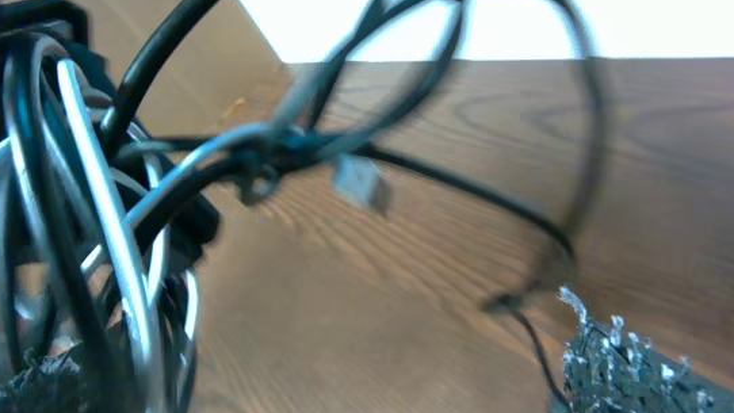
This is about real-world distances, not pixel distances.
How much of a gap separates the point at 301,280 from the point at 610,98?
0.384m

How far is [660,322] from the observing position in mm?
305

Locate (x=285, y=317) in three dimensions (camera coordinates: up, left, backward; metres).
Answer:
(-0.122, 0.090, -0.478)

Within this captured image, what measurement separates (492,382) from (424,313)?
8.6 cm

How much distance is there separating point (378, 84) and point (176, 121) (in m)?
0.480

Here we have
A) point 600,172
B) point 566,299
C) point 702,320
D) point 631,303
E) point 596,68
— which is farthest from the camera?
point 596,68

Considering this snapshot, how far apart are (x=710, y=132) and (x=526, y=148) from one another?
5.97 inches

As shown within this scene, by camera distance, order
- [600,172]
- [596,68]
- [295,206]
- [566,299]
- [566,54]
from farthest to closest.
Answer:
[295,206] > [566,54] > [596,68] > [600,172] > [566,299]

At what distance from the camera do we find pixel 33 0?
0.485 feet

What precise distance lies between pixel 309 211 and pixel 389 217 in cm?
13.2

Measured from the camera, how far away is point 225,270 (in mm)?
592

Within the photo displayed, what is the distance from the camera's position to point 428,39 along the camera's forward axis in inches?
26.86

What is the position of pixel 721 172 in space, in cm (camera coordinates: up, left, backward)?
(2.6, -27.6, -35.5)

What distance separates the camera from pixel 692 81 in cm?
42.8

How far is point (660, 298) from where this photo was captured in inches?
12.40

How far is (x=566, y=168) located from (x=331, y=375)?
0.296 m

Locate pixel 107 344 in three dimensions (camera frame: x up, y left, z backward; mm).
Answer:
(-27, 50, -82)

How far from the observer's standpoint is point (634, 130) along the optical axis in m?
0.422

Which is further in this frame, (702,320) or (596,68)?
(596,68)

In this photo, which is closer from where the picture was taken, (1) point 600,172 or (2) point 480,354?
(2) point 480,354

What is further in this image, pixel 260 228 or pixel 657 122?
pixel 260 228

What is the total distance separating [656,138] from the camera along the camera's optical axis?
0.405m

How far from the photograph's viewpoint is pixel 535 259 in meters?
0.382
